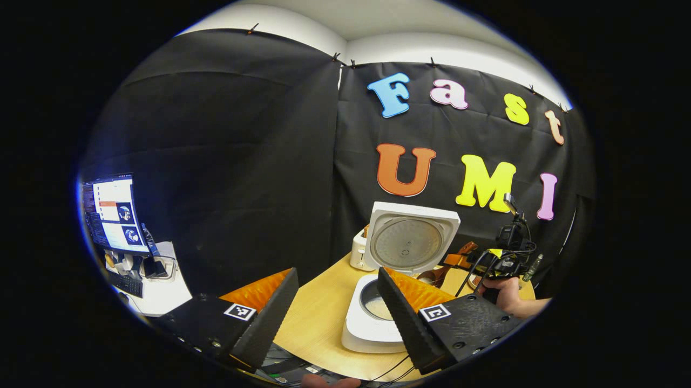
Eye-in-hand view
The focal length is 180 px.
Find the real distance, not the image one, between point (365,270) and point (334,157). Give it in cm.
72.0 centimeters
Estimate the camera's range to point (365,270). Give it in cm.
63.9 centimeters
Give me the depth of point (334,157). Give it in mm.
993 millimeters
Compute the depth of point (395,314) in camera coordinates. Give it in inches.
3.6 inches
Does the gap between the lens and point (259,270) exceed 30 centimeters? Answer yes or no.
Yes
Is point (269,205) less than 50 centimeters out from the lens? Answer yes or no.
No
